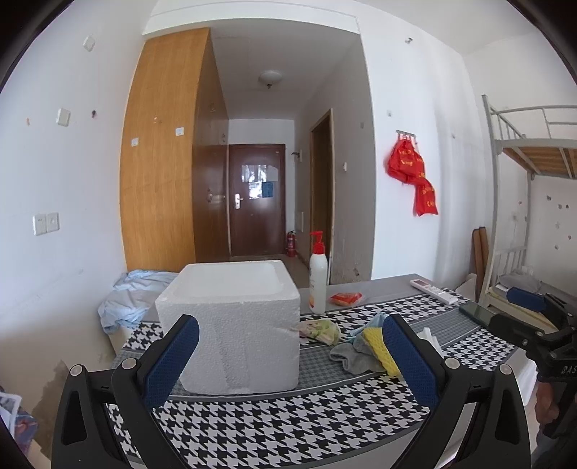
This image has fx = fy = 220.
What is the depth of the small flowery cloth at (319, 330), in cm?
44.0
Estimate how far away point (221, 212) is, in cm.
297.0
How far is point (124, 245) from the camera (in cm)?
129.6
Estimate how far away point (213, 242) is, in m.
2.204
